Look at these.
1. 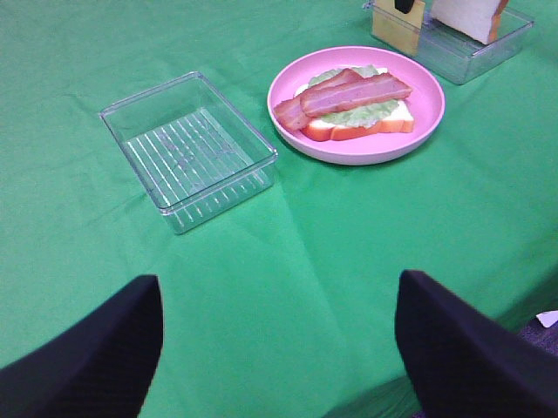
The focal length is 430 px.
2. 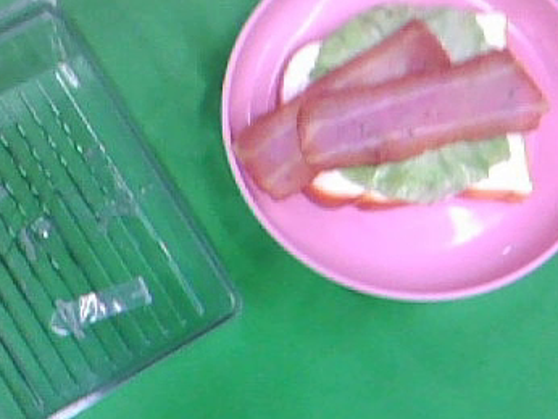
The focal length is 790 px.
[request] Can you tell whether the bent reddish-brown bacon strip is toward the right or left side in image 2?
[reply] right
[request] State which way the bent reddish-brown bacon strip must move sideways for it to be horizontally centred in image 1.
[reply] left
